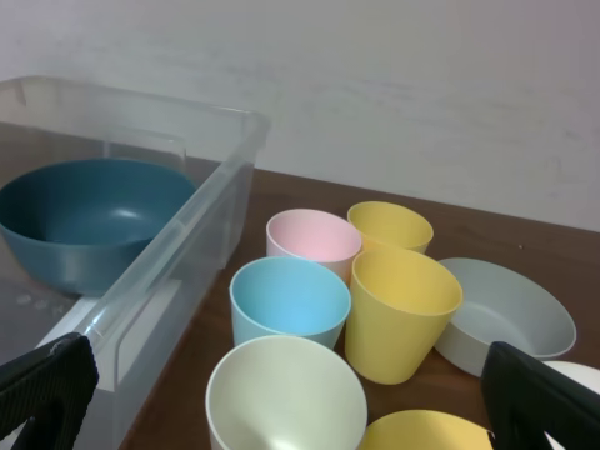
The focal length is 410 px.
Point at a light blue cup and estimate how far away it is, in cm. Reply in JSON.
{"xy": [290, 294], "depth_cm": 29.6}
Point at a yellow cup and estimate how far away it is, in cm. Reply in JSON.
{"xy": [404, 286], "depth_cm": 32.2}
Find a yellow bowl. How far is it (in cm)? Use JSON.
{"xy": [413, 430], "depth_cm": 23.0}
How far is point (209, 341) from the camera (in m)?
0.322
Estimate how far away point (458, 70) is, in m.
0.512
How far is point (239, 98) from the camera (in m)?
0.578
